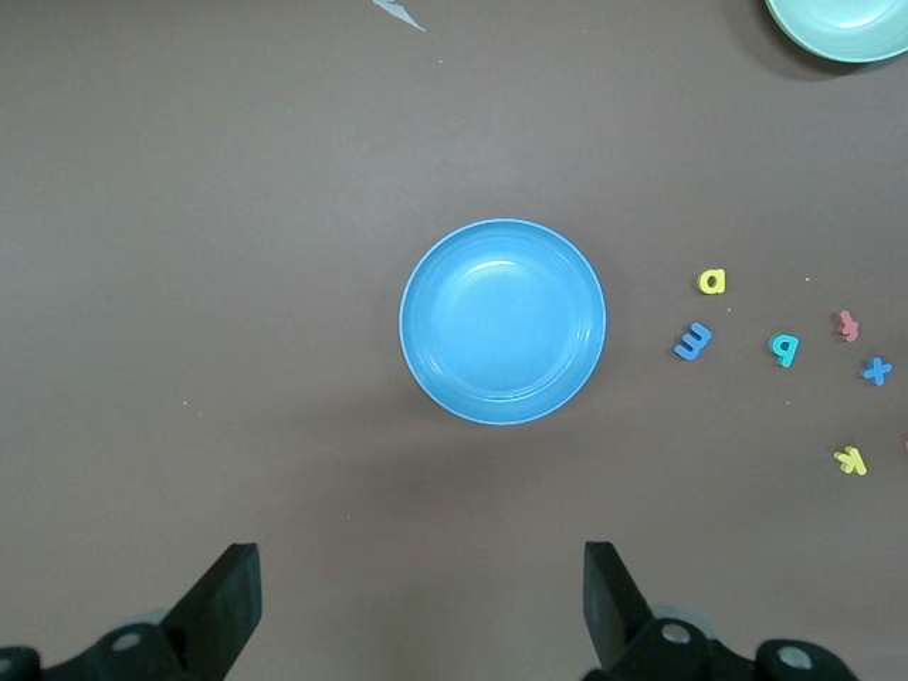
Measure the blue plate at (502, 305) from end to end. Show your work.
Real size ≈ 19.5 cm
Endpoints: (400, 321), (605, 321)
Apparent size = 605 − 400 = 205 px
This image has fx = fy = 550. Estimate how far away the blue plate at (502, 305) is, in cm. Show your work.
Distance from the camera = focal length × real size ÷ apparent size = 550 × 19.5 ÷ 205 = 52.3 cm
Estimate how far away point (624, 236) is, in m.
0.539
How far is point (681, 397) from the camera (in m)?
0.565
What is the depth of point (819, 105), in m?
0.526
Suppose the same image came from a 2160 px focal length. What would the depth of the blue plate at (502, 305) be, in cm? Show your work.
Distance from the camera = focal length × real size ÷ apparent size = 2160 × 19.5 ÷ 205 = 205.5 cm
